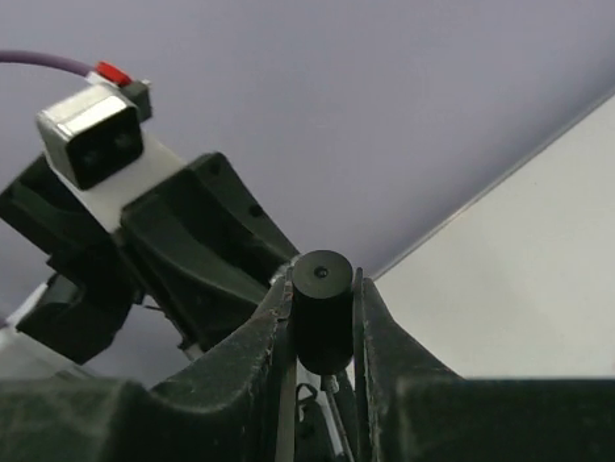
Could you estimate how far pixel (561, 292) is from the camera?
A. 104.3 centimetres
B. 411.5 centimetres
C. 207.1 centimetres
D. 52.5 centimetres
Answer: D
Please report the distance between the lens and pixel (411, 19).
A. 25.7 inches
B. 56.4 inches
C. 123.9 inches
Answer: A
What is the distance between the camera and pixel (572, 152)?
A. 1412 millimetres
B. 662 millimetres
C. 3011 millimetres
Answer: B
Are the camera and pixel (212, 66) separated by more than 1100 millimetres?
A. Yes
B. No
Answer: B
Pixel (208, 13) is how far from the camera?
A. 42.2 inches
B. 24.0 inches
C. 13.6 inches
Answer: B
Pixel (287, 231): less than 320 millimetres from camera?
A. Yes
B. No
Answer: B
